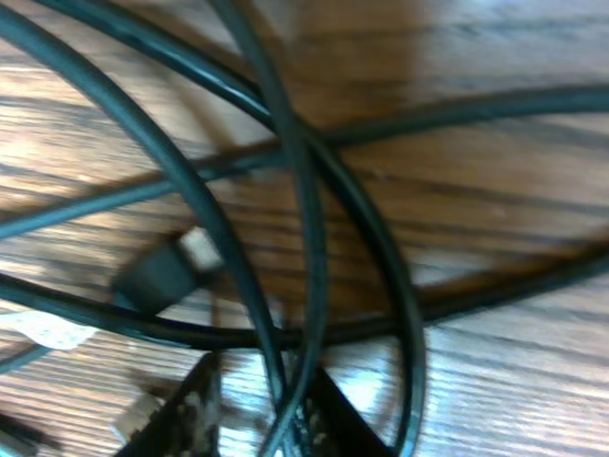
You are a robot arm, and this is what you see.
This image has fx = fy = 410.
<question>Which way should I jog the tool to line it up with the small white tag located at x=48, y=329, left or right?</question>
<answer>left</answer>
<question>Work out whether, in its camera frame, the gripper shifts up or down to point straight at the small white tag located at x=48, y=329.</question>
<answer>up</answer>
